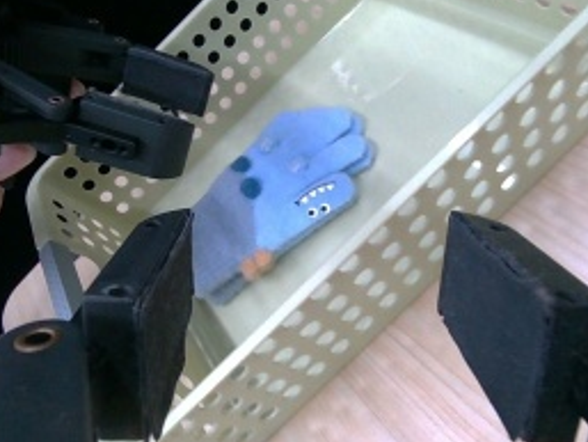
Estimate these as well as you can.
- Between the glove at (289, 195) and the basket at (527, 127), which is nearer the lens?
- The basket, by the look of it.
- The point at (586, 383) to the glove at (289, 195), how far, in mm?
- Best guess: 219 mm.
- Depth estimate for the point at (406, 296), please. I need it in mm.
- It's 232 mm away.
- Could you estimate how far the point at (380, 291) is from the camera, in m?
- Roughly 0.215 m.
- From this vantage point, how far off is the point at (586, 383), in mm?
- The point at (586, 383) sits about 70 mm away.
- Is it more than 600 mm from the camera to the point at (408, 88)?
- No.
